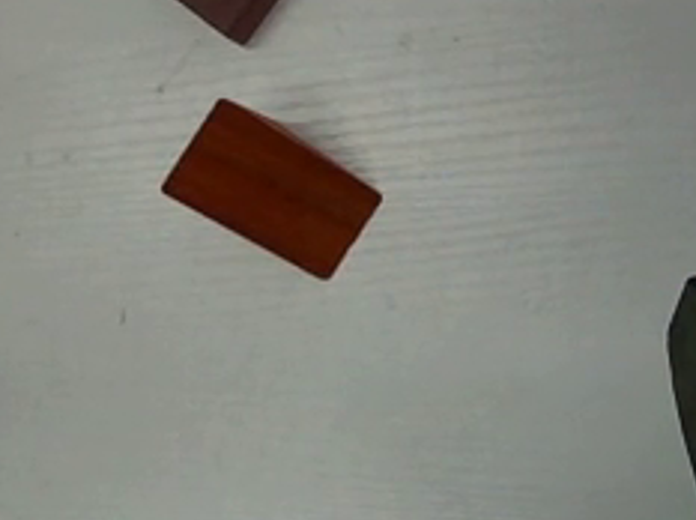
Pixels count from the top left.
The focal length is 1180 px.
Looking at the picture, what's the actual width of the reddish-brown block at [246, 174]? A rough figure will do.
Answer: 0.03 m.
